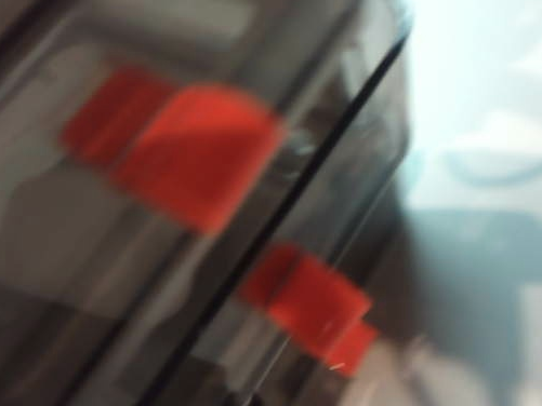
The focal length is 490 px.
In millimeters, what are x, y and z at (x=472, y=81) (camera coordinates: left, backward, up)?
(-85, -205, 51)

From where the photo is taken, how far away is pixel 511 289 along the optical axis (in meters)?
0.16

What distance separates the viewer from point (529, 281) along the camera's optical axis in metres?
0.16

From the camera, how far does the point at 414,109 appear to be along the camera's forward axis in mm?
208

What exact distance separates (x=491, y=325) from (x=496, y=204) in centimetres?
4.5

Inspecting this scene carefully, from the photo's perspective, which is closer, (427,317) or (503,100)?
(427,317)

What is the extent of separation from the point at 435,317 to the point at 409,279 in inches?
0.64

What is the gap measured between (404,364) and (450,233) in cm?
5.0

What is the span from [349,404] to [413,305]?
4.0cm

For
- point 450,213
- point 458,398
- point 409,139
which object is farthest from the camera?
point 409,139

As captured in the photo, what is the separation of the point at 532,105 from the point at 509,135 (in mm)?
17

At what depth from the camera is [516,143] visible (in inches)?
7.31

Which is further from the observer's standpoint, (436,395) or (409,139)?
(409,139)

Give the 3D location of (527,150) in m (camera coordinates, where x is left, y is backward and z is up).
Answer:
(-0.097, -0.183, 0.020)

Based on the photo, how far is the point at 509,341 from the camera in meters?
0.15

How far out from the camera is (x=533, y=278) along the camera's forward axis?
0.16 m

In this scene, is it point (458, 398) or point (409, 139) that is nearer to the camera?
point (458, 398)

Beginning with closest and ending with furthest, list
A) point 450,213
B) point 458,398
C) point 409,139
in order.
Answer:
point 458,398 < point 450,213 < point 409,139

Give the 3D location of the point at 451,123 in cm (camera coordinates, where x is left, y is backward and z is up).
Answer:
(-7.4, -19.9, 3.2)

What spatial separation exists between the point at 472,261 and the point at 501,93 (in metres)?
0.07

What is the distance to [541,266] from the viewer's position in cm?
16.2

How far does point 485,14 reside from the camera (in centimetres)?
22.0

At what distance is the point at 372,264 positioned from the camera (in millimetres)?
179
